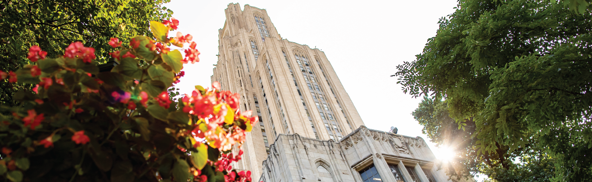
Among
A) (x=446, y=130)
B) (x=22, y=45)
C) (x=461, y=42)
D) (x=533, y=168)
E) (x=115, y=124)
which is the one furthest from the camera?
(x=446, y=130)

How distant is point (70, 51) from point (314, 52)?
60.7m

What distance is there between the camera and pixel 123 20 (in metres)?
10.0

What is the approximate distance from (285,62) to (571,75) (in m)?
47.1

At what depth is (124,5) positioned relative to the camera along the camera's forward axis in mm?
9906

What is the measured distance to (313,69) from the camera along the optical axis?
56.8m

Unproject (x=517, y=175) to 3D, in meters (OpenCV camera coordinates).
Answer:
(14.11, 5.42, 20.17)

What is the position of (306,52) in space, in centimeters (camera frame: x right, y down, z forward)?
(209, -740, 6125)

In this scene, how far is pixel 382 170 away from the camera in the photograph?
19078mm

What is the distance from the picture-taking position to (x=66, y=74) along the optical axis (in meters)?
2.72

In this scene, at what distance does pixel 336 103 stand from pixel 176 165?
46163mm

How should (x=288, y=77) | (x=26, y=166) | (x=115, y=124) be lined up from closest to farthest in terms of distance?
(x=26, y=166) → (x=115, y=124) → (x=288, y=77)

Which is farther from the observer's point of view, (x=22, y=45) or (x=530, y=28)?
(x=530, y=28)

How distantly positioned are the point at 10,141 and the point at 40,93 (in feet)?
1.40

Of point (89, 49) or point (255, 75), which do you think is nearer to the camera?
point (89, 49)

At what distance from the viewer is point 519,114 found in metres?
9.79

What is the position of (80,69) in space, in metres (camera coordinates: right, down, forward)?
(-1.90, -0.19, 2.80)

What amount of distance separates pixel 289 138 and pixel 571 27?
50.9 ft

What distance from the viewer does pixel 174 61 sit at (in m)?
3.06

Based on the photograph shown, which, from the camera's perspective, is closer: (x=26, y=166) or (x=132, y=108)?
(x=26, y=166)

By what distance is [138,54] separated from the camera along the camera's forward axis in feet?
10.1

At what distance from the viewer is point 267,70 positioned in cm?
5684

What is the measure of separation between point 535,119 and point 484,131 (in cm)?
188
